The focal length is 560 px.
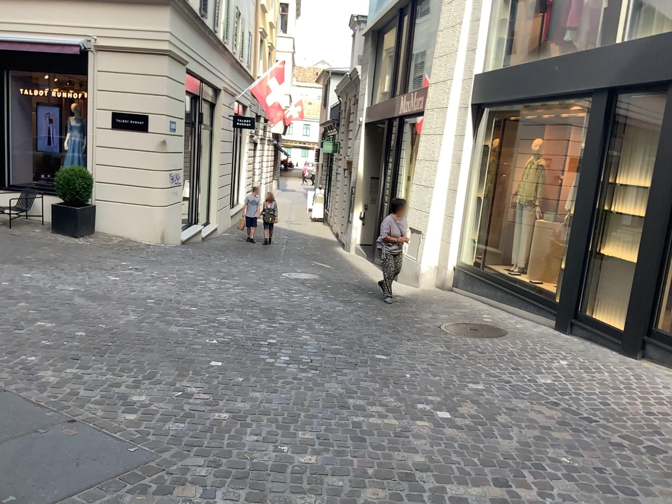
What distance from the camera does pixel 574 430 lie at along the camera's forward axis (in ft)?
11.6

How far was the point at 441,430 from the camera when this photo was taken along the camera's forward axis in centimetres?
339

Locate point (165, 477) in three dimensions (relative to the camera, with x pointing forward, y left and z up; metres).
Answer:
(2.57, 0.76, -1.04)

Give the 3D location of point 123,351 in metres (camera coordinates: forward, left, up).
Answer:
(4.45, 1.66, -0.80)

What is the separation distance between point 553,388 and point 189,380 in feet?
9.18

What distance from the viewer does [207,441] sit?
9.84 ft

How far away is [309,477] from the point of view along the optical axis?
2.67 meters

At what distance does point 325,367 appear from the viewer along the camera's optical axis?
452cm

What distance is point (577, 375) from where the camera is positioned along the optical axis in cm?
482

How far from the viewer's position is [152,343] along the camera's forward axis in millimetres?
4719

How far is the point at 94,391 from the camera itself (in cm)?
359

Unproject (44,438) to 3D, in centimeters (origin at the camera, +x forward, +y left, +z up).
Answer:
(287, 147, -96)

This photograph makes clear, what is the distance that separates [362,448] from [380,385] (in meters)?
1.15

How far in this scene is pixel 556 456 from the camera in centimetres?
312
